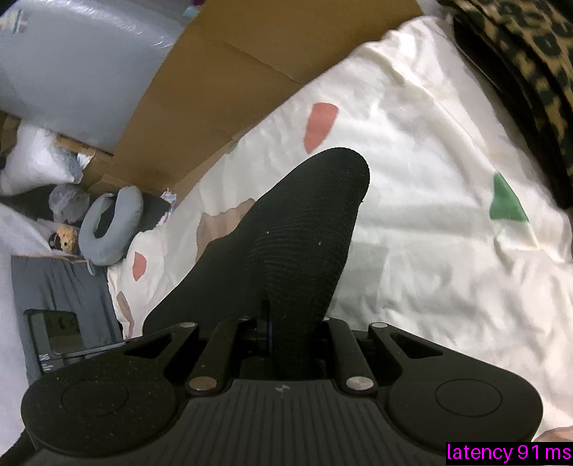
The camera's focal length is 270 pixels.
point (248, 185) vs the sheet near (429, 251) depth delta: 21.6 cm
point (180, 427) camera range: 4.0 cm
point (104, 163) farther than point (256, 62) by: 28.3 cm
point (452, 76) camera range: 17.5 cm
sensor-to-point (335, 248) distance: 10.5 cm
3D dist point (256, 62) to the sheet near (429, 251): 35.8 cm
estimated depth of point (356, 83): 26.9 cm
